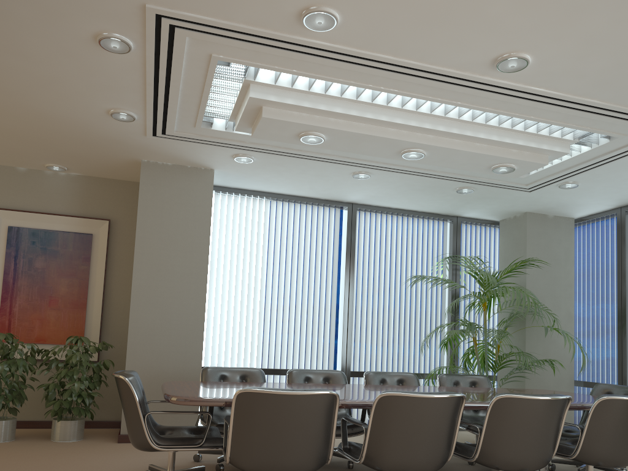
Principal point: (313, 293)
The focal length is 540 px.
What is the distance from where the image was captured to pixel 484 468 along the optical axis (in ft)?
17.2

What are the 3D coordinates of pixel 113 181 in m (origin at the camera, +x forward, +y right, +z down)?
(6.71, -2.48, -1.39)

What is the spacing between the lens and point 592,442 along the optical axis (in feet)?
12.9

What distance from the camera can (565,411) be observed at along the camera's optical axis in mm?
3828

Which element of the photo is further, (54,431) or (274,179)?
(274,179)

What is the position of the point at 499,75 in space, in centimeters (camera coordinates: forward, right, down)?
(375, 129, -151)

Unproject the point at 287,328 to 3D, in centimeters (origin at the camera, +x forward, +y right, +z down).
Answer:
(709, -34, 46)

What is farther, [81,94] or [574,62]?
[81,94]

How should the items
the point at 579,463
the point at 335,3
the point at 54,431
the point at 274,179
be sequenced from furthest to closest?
the point at 274,179
the point at 54,431
the point at 579,463
the point at 335,3

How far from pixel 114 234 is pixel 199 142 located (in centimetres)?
206

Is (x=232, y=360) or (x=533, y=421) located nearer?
(x=533, y=421)

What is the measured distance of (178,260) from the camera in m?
5.96

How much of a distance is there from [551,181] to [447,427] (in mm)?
3715

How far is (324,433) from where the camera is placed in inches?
131

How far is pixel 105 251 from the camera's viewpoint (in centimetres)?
657

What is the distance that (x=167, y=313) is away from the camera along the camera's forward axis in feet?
19.3

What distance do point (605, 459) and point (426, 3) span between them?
3.34 meters

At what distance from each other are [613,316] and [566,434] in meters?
2.79

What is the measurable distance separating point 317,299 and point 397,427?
3.93 metres

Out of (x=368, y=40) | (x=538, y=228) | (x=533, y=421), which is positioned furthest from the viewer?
(x=538, y=228)

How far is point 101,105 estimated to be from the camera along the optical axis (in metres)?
4.56

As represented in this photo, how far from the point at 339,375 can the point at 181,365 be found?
5.65ft

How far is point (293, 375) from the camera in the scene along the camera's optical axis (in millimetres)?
5484
